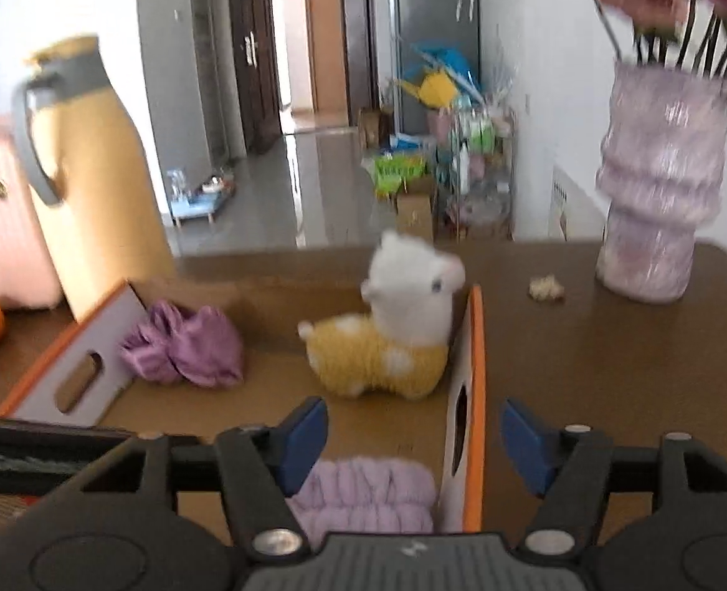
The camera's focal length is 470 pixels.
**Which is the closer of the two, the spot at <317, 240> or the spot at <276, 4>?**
The spot at <317, 240>.

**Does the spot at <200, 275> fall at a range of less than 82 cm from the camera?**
Yes.

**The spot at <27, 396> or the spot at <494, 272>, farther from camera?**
The spot at <494, 272>.

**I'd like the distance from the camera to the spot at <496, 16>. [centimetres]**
Approx. 197.3 cm.

